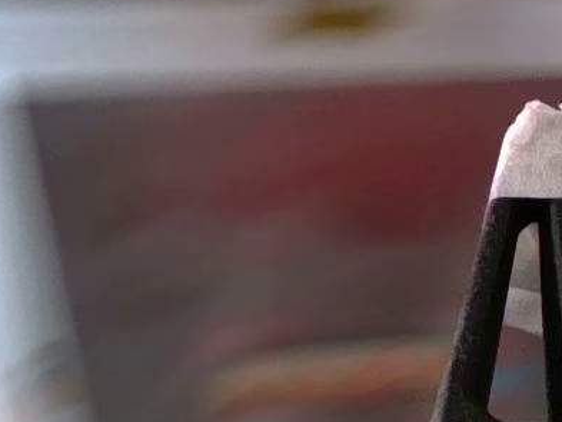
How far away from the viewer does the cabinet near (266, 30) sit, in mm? Approximately 784 mm
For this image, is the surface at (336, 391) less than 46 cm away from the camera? Nope
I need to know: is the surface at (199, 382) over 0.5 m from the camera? Yep
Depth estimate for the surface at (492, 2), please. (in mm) Approximately 769 mm
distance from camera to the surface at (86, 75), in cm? Approximately 80.6 cm
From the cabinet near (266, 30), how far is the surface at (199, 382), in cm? Approximately 41.1 cm
